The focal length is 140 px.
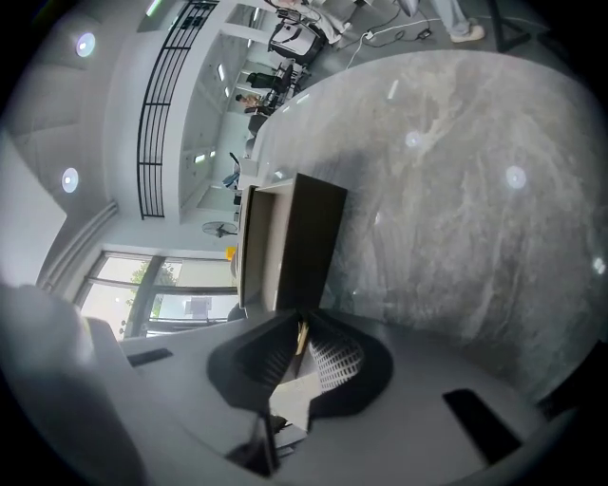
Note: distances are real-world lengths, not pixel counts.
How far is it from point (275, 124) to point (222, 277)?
3.545 metres

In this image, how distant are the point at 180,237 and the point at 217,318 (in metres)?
2.403

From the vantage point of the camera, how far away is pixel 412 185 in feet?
0.430

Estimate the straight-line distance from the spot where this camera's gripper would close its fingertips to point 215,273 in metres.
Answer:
3.755

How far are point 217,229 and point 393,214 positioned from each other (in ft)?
11.285

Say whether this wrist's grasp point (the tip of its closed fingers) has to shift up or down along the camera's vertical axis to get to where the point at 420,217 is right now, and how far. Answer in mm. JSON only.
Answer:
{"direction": "up", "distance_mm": 77}

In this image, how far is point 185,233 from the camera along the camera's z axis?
332.8 cm

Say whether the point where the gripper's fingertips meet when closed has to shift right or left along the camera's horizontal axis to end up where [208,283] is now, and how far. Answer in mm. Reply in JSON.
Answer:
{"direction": "left", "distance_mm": 2164}

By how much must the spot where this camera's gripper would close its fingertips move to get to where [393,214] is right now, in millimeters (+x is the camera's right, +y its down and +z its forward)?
(101, -80, 29)

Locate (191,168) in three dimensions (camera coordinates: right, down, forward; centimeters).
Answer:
(-368.8, -232.3, 366.1)

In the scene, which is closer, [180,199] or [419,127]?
[419,127]

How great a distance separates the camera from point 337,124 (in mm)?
142

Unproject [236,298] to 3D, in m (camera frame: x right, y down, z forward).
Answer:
(-1.482, 1.270, 2.793)

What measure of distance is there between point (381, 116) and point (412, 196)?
0.104 meters

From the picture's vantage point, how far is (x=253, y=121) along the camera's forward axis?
7.360ft

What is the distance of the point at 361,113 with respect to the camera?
0.131 metres

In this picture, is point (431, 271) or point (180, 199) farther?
point (180, 199)

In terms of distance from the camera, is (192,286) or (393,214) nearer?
(393,214)

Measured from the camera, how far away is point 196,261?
122.70 inches

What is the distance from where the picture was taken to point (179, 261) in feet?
9.499

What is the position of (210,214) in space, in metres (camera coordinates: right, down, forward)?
(-3.259, -0.856, 4.399)

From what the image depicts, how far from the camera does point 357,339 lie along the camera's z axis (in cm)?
10.7

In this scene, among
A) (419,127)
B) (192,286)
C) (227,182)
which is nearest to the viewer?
(419,127)

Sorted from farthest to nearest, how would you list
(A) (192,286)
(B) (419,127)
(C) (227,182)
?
(A) (192,286), (C) (227,182), (B) (419,127)

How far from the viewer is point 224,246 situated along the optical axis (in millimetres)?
3535

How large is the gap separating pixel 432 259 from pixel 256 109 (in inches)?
144.81

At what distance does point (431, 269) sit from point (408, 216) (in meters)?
0.067
